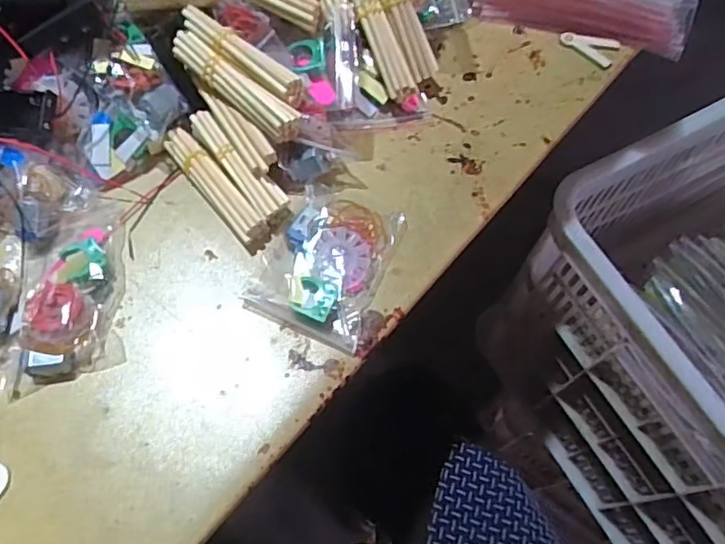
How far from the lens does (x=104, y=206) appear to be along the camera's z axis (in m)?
0.403

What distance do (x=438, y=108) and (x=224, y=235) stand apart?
0.622ft

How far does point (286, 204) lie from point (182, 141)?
9.2cm

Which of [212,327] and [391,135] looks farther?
[391,135]

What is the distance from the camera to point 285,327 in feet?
1.230

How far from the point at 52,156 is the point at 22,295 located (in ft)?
0.320

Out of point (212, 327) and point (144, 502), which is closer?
point (144, 502)

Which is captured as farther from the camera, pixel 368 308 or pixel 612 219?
pixel 612 219

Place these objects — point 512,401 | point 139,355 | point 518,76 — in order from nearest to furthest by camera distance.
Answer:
point 139,355 < point 518,76 < point 512,401

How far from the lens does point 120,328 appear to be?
1.213 ft

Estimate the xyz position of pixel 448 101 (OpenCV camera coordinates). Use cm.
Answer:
(6.5, -13.1, 46.2)

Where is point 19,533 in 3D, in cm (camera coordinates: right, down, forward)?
(-18.7, 14.3, 31.7)

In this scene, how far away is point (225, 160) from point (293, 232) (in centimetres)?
7.4

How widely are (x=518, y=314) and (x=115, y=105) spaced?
0.486 meters

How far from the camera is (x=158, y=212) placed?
16.03 inches

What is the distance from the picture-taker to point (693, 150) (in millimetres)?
637

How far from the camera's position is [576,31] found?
1.612 ft

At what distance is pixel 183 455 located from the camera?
13.25 inches

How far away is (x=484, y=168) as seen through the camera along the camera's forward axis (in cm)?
43.4

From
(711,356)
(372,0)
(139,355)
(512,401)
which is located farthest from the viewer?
(512,401)

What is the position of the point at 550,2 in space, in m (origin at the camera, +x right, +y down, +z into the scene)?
(0.149, -0.215, 0.487)

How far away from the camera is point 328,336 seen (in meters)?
0.369

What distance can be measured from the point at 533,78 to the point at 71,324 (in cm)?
38.1
